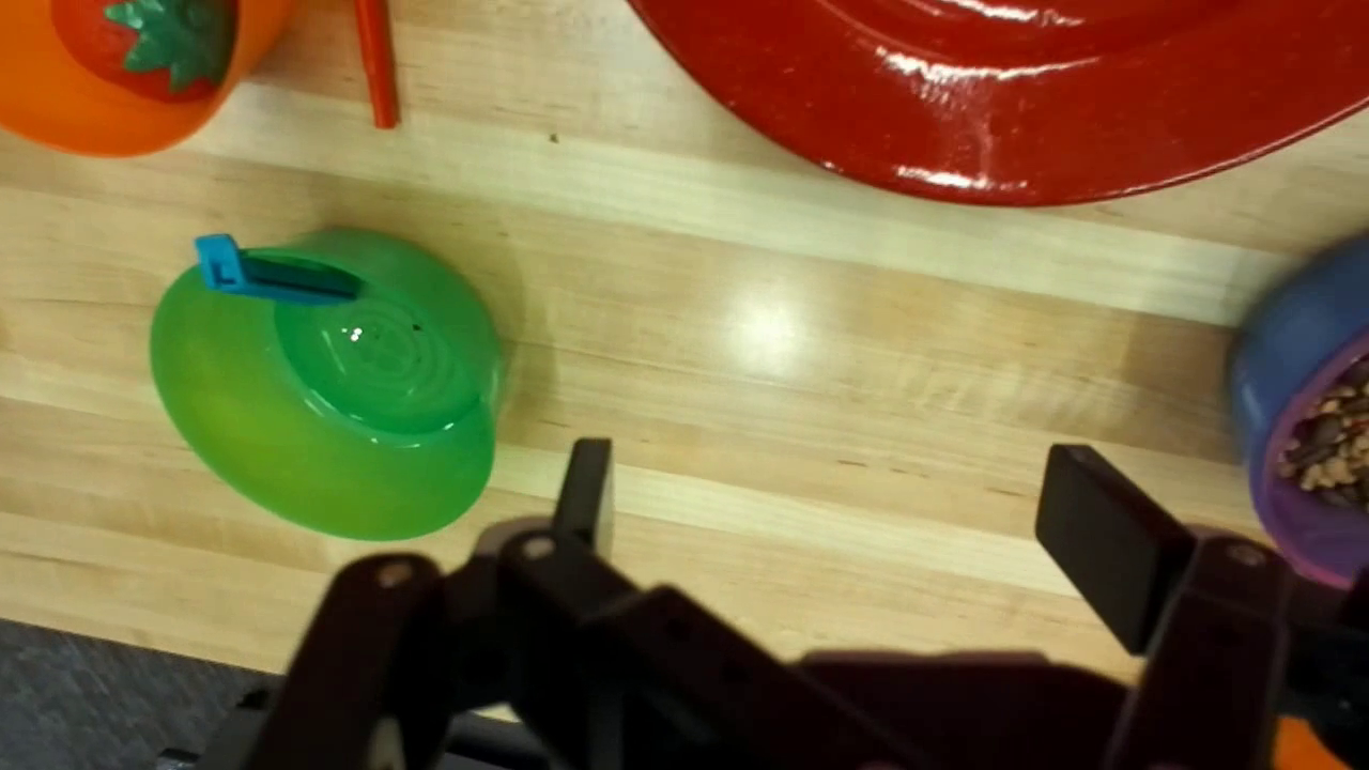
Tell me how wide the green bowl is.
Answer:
11.8 cm.
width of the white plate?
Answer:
Not visible.
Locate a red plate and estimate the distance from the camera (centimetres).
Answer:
(x=995, y=151), 21.7 cm
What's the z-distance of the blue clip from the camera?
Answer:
24.5 cm.
